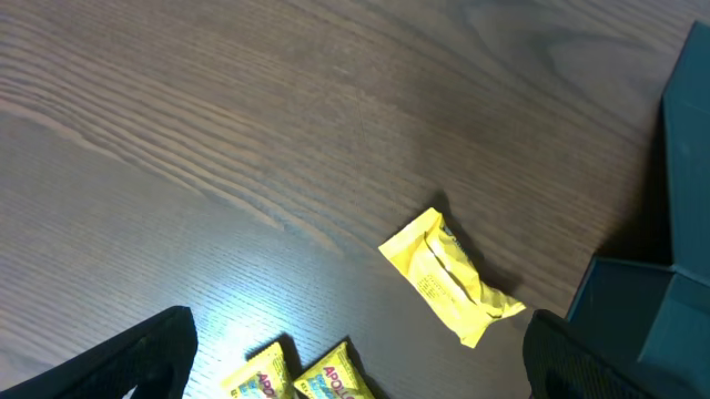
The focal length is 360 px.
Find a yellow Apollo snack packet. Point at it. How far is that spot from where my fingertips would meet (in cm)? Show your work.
Where the fingertips would meet: at (354, 327), depth ≈ 9.5 cm
Yellow Apollo snack packet: at (423, 249), depth ≈ 28.9 cm
Ahead = object depth − fingertip depth = 28.9 − 9.5 = 19.4 cm
Right of the fingertips ≈ 5.3 cm
Down from the fingertips ≈ 0.6 cm
Straight-line distance = √(ahead² + right² + down²) = √(19.4² + 5.3² + 0.6²) = 20.1 cm
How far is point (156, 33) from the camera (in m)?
0.332
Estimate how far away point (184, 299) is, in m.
0.319
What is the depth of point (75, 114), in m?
0.328
